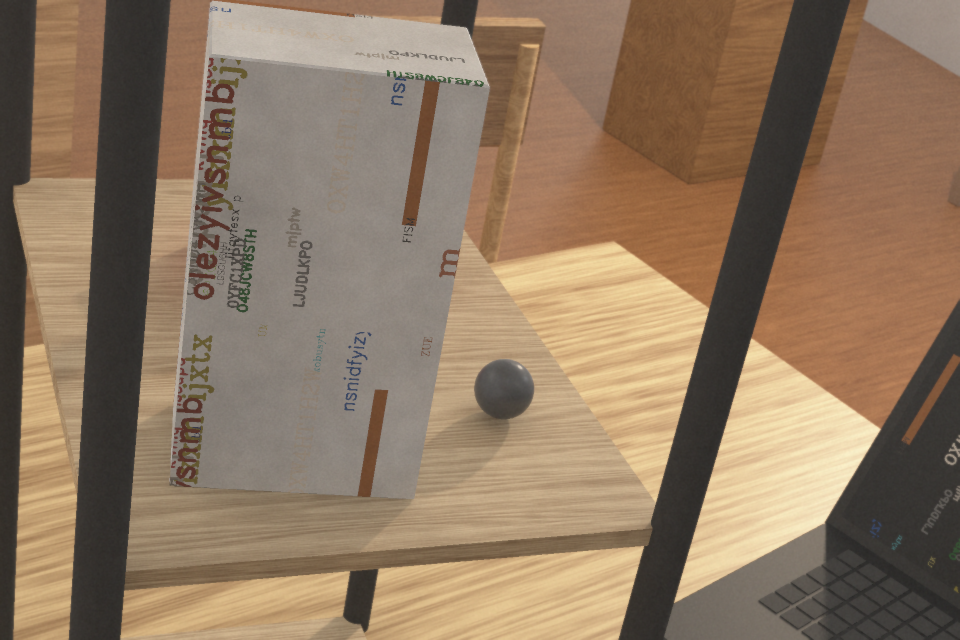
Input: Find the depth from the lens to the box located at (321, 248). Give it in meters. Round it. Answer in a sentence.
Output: The box located at (321, 248) sits 0.55 metres from the camera.
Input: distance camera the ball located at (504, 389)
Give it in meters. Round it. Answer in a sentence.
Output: From the viewpoint of this photo, the ball located at (504, 389) is 0.66 metres away.
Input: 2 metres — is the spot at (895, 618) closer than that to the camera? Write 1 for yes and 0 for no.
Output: 1
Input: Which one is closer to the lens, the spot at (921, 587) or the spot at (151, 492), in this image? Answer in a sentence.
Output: Of the spot at (921, 587) and the spot at (151, 492), the shallower in depth is the spot at (151, 492).
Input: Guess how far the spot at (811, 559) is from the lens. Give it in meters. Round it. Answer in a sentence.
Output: From where the picture was taken, the spot at (811, 559) is about 1.16 metres away.
